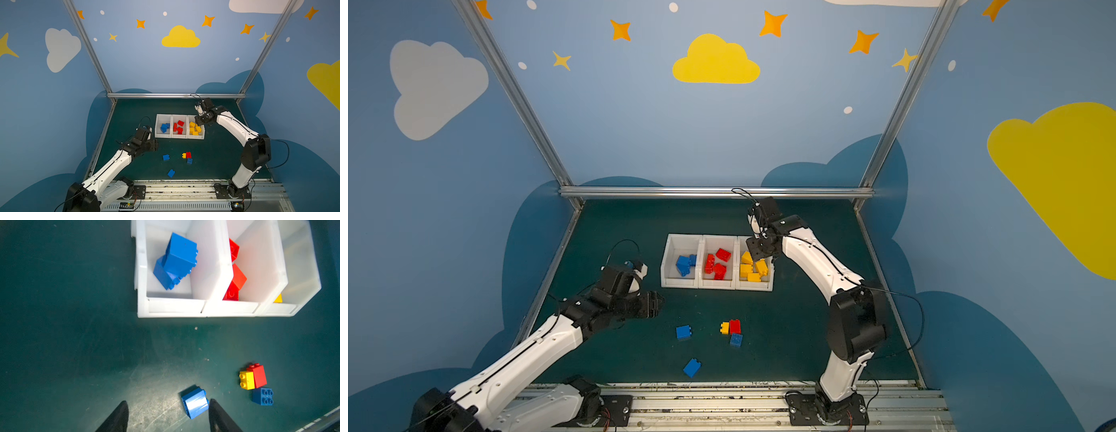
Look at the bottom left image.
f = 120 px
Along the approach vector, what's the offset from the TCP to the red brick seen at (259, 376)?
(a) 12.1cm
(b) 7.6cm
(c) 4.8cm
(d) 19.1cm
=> a
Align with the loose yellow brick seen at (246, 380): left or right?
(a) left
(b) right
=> b
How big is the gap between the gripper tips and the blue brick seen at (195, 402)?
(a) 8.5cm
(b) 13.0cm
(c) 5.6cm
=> b
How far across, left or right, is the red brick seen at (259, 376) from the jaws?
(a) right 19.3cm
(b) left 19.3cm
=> a
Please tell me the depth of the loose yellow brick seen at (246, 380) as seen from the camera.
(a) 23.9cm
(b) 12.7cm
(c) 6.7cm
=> a
